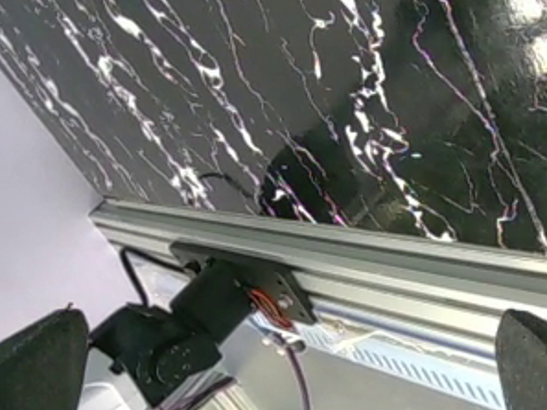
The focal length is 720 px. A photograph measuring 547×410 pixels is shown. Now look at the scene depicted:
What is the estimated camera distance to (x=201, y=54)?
1.531 feet

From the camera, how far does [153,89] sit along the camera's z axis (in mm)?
553

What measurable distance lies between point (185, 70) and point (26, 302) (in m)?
0.51

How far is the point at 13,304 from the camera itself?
0.88 meters

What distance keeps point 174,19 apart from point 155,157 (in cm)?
20.1

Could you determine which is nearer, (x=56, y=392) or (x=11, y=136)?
(x=56, y=392)

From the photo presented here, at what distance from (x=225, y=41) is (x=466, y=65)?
16.9 cm

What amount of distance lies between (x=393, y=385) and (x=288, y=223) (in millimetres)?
185

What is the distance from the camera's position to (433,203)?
40.6cm

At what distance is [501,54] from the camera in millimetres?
301

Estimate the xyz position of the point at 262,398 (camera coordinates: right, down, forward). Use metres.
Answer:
(-0.015, 0.262, 0.969)

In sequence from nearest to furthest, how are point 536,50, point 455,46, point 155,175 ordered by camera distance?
1. point 536,50
2. point 455,46
3. point 155,175

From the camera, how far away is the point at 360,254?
0.51 meters

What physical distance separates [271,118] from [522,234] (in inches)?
6.86

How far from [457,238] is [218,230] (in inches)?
11.59

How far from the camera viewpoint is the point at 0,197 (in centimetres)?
86.1

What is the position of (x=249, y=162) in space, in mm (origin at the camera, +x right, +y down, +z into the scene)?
(-17, -30, 526)

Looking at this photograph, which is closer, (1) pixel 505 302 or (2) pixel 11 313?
(1) pixel 505 302

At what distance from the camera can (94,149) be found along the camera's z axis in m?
0.74

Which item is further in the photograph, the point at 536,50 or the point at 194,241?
the point at 194,241

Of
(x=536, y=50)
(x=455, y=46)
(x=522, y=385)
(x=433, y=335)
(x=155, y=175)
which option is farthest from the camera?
(x=155, y=175)

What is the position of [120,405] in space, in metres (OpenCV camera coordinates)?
(-0.127, 0.167, 0.598)

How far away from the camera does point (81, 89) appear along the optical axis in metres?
0.65
